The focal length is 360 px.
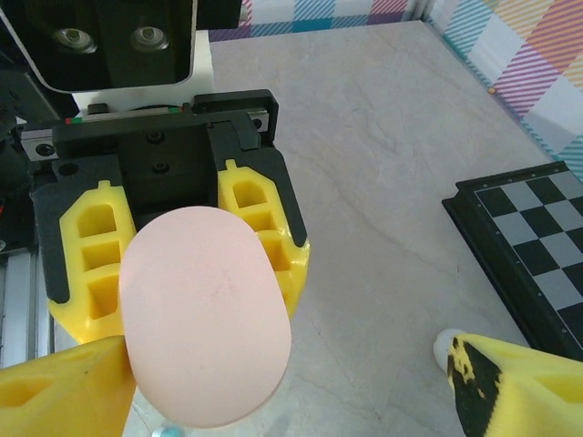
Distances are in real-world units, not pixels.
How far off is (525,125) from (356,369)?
534 millimetres

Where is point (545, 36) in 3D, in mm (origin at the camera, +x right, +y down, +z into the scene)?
(407, -289, 559)

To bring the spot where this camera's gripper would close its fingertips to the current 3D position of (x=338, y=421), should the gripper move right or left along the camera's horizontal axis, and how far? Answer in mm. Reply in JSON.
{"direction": "right", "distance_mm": 47}

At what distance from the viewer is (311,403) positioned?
1.122ft

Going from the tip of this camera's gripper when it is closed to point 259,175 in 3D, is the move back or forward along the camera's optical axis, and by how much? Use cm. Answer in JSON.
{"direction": "forward", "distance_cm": 3.6}

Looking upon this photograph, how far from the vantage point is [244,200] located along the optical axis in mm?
132

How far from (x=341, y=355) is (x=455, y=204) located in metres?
0.252

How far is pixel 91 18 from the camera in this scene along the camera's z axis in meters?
0.081

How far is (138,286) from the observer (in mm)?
92

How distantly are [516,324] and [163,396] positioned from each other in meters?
0.442

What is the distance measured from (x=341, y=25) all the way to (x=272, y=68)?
0.264 metres

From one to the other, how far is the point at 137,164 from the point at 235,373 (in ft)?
0.297

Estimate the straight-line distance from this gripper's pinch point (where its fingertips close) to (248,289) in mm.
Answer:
21

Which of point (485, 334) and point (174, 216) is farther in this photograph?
point (485, 334)

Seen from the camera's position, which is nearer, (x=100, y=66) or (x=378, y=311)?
(x=100, y=66)

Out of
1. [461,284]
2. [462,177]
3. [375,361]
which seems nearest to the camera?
[375,361]

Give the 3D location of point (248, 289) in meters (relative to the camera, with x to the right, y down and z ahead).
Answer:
(-0.010, 0.018, 0.094)

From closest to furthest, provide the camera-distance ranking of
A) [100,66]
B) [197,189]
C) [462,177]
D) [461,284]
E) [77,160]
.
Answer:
[100,66] < [77,160] < [197,189] < [461,284] < [462,177]

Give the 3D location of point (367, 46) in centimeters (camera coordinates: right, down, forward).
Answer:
(15.2, -32.8, 67.4)

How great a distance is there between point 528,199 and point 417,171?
0.467 feet

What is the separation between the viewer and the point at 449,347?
0.362 meters

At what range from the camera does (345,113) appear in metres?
0.567

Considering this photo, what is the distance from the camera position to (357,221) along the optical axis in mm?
459

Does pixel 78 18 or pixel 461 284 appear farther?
pixel 461 284

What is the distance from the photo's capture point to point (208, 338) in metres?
0.086

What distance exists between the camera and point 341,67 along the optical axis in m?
0.630

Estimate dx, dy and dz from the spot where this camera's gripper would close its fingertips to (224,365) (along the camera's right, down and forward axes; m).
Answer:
(-0.016, -0.001, -0.009)
